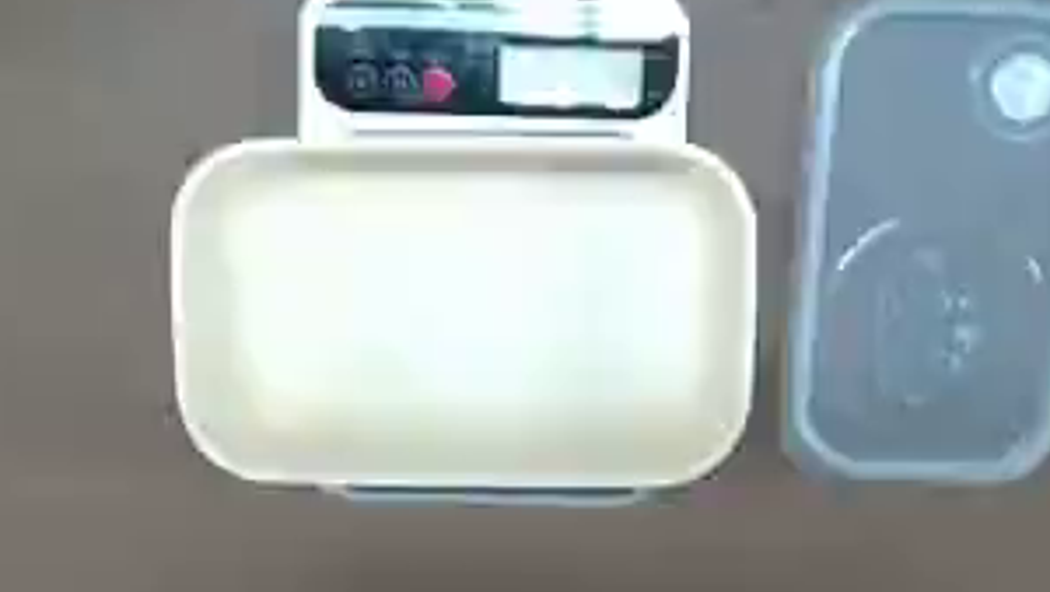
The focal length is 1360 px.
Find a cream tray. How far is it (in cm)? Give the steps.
Pixel: (467, 310)
Endpoints: (176, 315), (754, 315)
Apparent size = 754 − 176 = 578 px
True size ≈ 19.9 cm
Depth = focal length × true size / apparent size = 1360 × 19.9 / 578 = 46.8 cm
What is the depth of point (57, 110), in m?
0.545
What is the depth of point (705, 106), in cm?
53.5
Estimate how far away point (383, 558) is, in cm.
57.8
